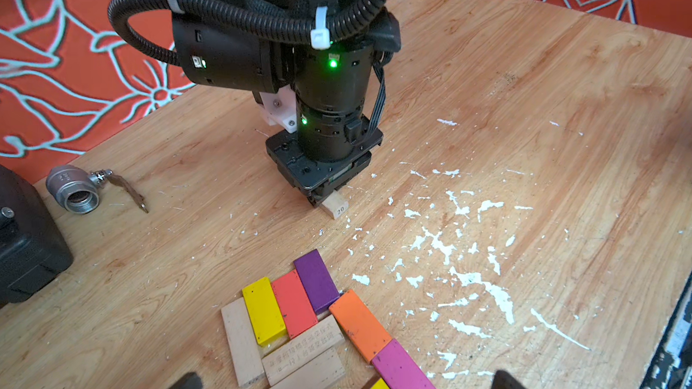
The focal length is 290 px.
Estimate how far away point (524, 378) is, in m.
0.247
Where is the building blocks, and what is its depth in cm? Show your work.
Location: (316, 352)
Endpoints: (265, 372), (339, 327)
Span in pixels = √((339 − 265)² + (372 − 327)²) = 87 px
Real span ≈ 7.7 cm
Depth = focal length × real span / span in pixels = 290 × 7.7 / 87 = 25.7 cm
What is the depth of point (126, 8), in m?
0.183
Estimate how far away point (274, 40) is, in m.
0.172
